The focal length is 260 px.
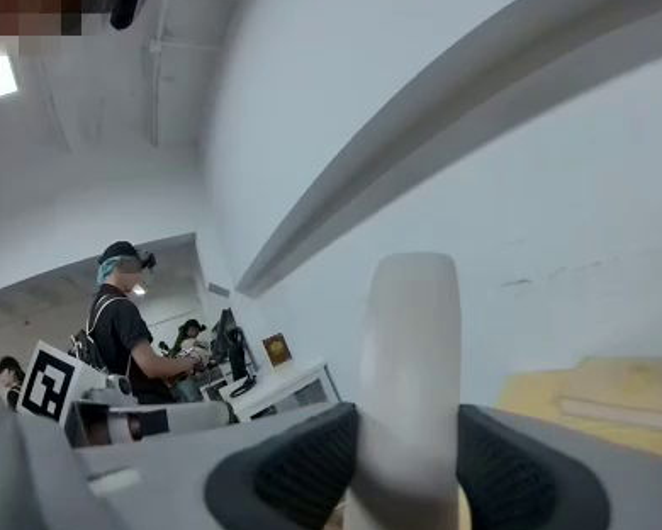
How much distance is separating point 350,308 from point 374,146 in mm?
725

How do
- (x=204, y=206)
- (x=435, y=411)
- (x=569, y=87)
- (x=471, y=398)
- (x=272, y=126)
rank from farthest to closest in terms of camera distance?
(x=204, y=206), (x=272, y=126), (x=471, y=398), (x=569, y=87), (x=435, y=411)

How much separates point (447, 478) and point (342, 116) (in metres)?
0.820

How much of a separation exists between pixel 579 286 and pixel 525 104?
45.1 centimetres

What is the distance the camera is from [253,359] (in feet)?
8.352

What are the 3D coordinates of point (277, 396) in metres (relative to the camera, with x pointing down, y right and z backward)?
(0.745, -0.336, -1.416)

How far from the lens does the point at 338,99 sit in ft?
2.320

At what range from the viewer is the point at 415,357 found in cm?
9.9

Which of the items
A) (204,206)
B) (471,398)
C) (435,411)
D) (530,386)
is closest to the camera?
(435,411)

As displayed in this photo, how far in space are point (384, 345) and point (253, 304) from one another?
8.799 feet

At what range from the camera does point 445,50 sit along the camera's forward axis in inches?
15.90

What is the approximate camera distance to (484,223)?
1.909 feet

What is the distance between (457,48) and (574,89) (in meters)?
0.272

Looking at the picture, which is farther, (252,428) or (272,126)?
(272,126)

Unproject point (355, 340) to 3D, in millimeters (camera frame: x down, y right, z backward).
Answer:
(373, 112, -1240)

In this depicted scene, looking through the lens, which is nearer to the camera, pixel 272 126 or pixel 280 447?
pixel 280 447

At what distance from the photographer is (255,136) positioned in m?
1.302

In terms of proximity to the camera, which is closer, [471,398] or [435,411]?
[435,411]

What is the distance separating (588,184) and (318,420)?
0.638 meters

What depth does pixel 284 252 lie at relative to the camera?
171.2cm

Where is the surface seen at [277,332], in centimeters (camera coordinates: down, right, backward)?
(58.2, -48.4, -228.2)

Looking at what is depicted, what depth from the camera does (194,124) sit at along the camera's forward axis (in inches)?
98.44

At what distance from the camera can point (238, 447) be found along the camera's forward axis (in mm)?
65
